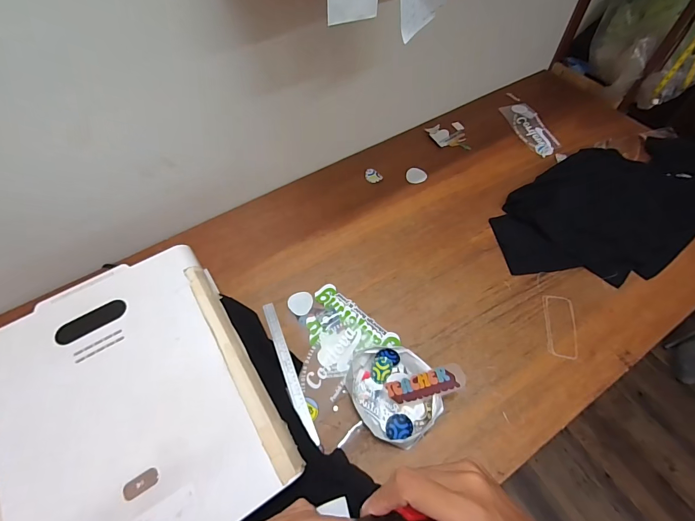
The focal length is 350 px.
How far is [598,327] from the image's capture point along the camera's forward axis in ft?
2.672

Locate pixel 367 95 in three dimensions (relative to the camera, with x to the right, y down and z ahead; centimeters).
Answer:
(6.0, -49.6, 105.4)

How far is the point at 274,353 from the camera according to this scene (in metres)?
0.793

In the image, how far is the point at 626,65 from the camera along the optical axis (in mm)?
1134

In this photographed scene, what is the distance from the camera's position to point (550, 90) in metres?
1.447

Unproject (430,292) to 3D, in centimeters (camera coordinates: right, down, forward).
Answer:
(20.5, 7.8, 86.9)

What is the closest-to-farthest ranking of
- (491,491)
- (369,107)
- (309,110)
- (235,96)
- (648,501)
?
(491,491)
(235,96)
(309,110)
(369,107)
(648,501)

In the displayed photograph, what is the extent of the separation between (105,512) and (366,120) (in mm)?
1080

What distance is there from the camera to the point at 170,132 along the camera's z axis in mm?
776

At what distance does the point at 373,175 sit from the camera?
1.079 meters

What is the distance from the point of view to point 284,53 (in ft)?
2.559

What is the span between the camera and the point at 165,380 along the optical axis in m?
0.591

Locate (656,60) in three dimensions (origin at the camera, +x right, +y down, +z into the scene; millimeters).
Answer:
(975, -631, 1108)

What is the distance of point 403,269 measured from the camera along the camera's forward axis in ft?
2.946

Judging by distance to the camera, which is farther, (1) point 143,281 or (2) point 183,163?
(2) point 183,163

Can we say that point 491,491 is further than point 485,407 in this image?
No

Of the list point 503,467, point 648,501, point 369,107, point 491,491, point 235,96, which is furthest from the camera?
point 648,501

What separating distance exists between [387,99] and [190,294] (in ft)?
2.751

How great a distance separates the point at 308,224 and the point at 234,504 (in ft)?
2.150

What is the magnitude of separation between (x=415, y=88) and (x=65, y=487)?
1267 millimetres

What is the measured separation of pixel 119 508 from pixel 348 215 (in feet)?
2.517

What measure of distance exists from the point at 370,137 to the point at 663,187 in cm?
89.3

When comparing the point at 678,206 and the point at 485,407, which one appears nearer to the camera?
the point at 485,407
